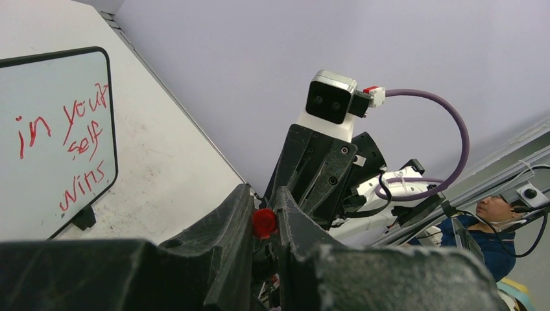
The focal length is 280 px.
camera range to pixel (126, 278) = 0.032 m
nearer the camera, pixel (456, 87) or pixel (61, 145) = pixel (61, 145)
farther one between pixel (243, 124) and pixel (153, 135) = pixel (243, 124)
